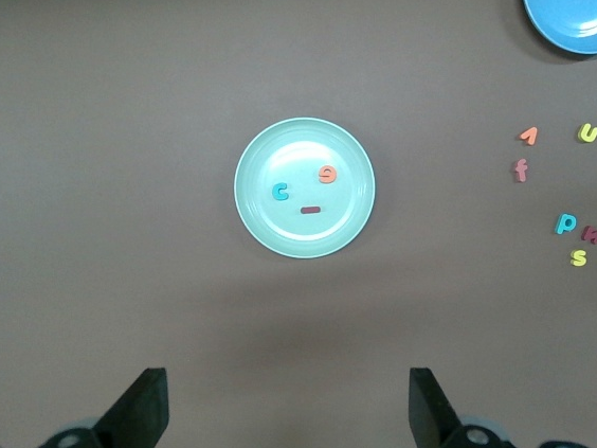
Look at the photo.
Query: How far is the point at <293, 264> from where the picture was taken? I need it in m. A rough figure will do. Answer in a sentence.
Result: That's 0.61m.
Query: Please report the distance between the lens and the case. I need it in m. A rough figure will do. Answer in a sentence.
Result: I don't see the case anywhere in the frame.
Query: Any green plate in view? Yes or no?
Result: Yes.
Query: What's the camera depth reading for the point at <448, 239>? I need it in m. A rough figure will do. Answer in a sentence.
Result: It's roughly 0.61m from the lens.
